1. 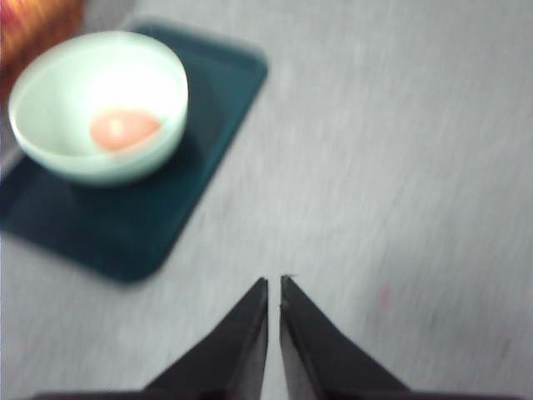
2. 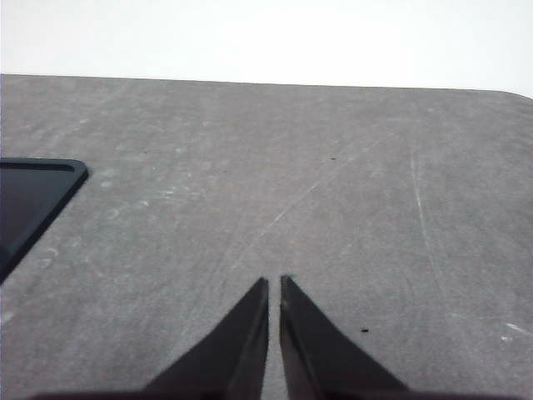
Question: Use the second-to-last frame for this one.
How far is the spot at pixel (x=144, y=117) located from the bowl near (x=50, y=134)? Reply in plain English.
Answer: 76 millimetres

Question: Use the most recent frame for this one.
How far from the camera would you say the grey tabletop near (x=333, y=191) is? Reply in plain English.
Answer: Its depth is about 395 millimetres.

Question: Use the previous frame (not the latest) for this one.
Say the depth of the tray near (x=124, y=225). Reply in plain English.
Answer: Estimated at 309 millimetres.

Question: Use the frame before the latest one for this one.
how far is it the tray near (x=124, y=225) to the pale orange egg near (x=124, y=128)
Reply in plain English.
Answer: 84 millimetres

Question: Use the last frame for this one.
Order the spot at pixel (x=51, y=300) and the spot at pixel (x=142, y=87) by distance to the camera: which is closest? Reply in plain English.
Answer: The spot at pixel (x=51, y=300) is in front.

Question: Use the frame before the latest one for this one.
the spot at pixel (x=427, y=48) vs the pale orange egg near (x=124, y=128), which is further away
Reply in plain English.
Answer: The spot at pixel (x=427, y=48), it's more distant.

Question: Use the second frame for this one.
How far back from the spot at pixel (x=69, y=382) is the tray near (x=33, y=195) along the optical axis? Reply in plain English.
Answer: It's 146 millimetres deeper.

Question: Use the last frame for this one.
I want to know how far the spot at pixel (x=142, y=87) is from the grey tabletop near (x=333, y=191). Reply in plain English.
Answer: approx 431 millimetres

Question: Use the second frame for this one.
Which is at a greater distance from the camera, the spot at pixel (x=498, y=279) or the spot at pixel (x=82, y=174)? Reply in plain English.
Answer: The more distant is the spot at pixel (x=82, y=174).

